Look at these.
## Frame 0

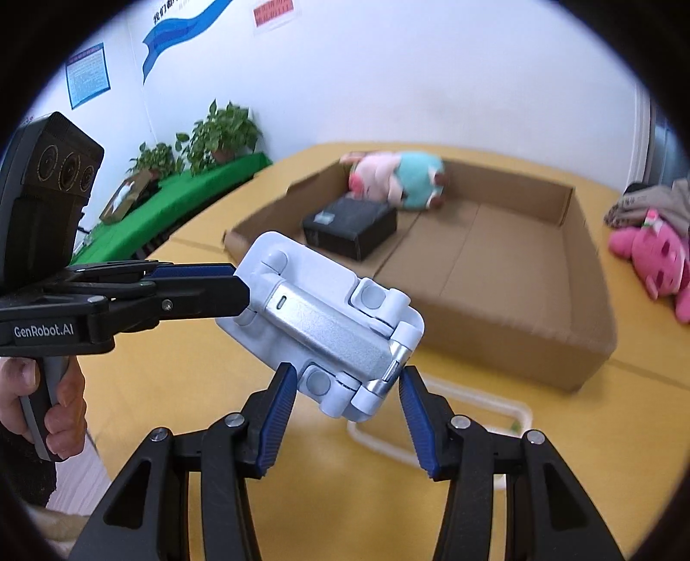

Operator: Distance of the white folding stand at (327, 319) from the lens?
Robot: Somewhere near 12.3 centimetres.
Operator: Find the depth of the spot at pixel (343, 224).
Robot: The spot at pixel (343, 224) sits about 34.0 centimetres away.
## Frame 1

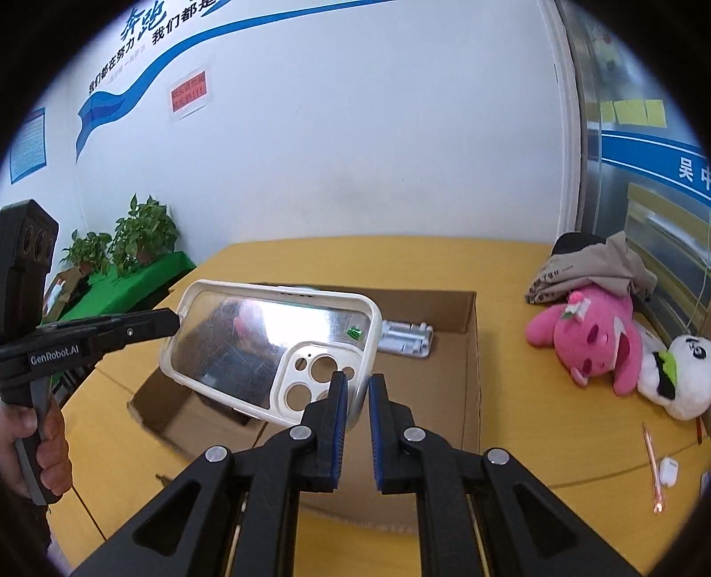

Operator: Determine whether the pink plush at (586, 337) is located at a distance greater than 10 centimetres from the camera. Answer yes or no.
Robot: Yes
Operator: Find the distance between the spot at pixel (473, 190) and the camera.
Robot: Its depth is about 76.6 centimetres.
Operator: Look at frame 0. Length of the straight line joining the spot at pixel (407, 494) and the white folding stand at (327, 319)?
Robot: 15.2 centimetres or so.
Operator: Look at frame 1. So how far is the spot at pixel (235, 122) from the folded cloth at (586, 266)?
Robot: Somewhere around 117.0 centimetres.
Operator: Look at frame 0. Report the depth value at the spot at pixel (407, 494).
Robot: Its depth is about 15.7 centimetres.
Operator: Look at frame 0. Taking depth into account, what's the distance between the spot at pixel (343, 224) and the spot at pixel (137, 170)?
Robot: roughly 231.4 centimetres
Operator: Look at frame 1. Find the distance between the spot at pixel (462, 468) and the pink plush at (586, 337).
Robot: About 37.1 centimetres apart.
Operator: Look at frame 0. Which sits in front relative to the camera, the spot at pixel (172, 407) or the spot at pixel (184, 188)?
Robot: The spot at pixel (172, 407) is the nearer one.
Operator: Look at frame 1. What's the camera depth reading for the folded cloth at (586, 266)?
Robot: Somewhere near 37.0 centimetres.
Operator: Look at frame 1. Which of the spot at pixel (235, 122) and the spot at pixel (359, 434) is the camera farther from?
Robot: the spot at pixel (235, 122)
